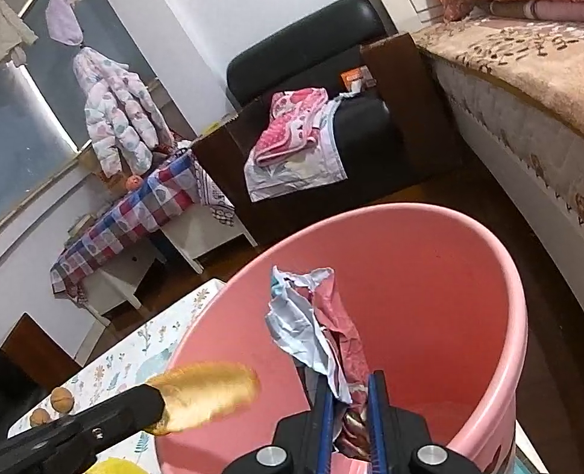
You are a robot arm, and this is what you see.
Question: Give me the direct distance from the crumpled wrapper at <314, 326> to pixel <163, 285>.
Answer: 207.0 centimetres

Question: depth check: pixel <36, 274> beyond pixel <46, 351>?
Answer: yep

Question: what is distance between pixel <420, 170> and pixel <46, 351>
Answer: 150.5 centimetres

Question: What is the Euclidean distance between pixel <52, 402> and pixel <36, 274>?
Answer: 191.5 centimetres

